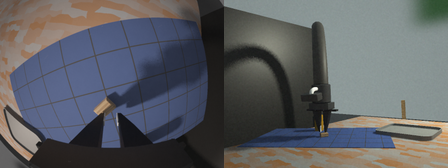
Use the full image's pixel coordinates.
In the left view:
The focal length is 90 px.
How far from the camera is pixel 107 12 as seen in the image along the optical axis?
0.377ft

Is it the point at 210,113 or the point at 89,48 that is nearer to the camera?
the point at 89,48

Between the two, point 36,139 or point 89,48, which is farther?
point 36,139

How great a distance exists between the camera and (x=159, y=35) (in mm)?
121

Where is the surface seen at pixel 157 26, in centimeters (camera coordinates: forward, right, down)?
(11.8, 7.6, -9.7)

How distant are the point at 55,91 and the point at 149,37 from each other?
0.177 metres

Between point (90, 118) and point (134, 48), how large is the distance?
0.426 feet

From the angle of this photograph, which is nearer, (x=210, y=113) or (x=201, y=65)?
(x=201, y=65)

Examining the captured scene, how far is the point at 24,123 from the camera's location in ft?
0.464

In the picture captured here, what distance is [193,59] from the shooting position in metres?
0.127

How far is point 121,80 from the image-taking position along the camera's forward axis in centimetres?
13.2

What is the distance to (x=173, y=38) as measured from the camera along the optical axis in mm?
121

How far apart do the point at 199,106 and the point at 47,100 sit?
34.2 centimetres

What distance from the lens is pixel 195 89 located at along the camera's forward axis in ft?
0.453

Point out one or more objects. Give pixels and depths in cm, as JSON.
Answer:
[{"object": "block", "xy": [105, 106], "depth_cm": 12.5}, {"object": "tray", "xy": [24, 131], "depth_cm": 14.8}]

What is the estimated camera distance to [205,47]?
32.1 cm

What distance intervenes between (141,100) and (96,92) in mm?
71

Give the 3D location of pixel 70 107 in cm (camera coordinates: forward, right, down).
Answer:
(13.8, -7.0, 3.9)
